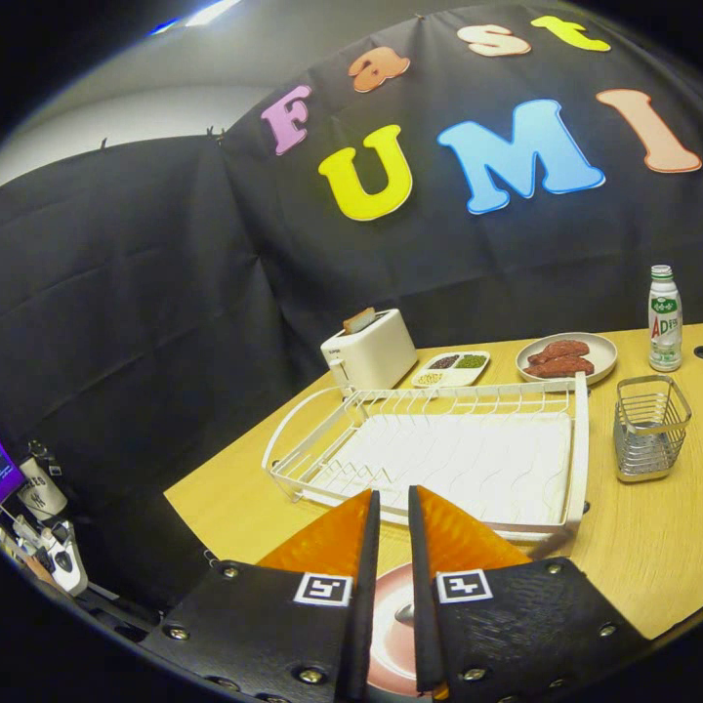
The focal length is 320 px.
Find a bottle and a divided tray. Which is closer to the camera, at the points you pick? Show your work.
Bottle: at (665, 318), depth ≈ 36.4 cm
Divided tray: at (451, 368), depth ≈ 69.6 cm
Compare the depths: 36.4 < 69.6
Closer: bottle
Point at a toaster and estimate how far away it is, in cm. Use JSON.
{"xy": [368, 350], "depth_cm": 66.1}
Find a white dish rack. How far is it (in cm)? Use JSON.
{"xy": [444, 454], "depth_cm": 42.5}
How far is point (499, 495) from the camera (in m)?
0.32
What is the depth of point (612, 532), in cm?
20.4
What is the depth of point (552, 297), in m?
0.69
